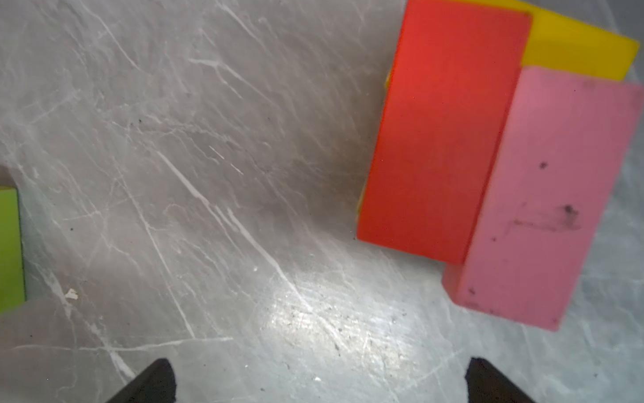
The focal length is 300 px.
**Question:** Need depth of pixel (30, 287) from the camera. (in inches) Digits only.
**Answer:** 6.3

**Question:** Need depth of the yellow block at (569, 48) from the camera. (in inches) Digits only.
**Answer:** 3.2

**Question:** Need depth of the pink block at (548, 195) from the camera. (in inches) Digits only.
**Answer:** 3.0

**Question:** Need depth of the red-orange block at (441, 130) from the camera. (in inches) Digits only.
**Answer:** 3.0

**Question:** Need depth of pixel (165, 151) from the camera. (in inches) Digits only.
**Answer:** 5.4

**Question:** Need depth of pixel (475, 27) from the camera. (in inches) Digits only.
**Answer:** 2.8

